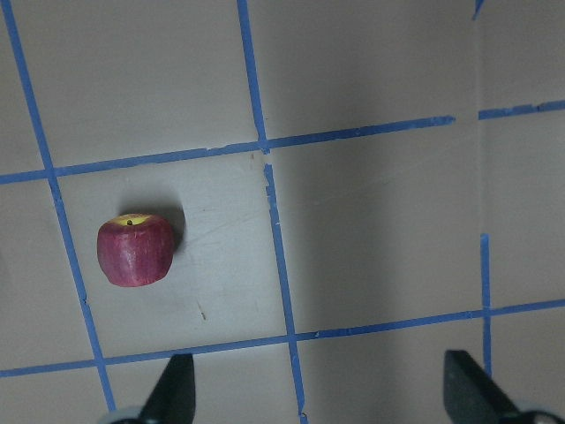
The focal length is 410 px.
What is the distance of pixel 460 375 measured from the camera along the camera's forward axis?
131 mm

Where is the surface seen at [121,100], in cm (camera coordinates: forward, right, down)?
(43.3, -17.3, -12.0)

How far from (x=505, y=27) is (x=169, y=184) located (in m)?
0.392

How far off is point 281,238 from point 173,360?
0.336 m

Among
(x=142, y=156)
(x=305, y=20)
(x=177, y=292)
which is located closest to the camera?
(x=305, y=20)

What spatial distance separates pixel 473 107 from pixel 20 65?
47.9 centimetres

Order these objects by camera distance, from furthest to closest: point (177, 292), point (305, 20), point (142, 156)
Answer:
point (177, 292) > point (142, 156) > point (305, 20)

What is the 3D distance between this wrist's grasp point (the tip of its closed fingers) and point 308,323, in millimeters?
347

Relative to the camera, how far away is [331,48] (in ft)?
1.392

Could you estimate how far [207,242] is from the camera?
1.552ft

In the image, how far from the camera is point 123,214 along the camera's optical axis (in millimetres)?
464

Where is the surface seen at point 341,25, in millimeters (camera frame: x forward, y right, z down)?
(420, 58, -193)

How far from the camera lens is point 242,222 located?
0.467 meters

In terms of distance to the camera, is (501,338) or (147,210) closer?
(147,210)

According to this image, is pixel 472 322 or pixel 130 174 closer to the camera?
pixel 130 174

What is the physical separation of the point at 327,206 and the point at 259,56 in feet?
0.578

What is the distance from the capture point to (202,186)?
0.457m

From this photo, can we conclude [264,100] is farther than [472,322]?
No

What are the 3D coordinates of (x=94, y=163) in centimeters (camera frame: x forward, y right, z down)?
(44.9, -20.8, -5.5)

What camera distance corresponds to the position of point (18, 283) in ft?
1.574

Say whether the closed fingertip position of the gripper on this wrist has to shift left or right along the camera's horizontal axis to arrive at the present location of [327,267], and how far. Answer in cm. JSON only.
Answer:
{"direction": "right", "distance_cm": 3.7}

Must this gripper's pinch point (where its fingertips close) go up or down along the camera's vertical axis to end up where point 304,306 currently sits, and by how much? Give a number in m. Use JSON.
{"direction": "down", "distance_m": 0.055}

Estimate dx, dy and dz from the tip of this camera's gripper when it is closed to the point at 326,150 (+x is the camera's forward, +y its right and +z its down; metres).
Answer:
(0.289, 0.033, -0.127)

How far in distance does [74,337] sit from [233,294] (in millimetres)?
203

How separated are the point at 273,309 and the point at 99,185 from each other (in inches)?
9.63

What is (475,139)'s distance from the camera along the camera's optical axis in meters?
0.449

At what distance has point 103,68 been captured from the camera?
1.394 feet
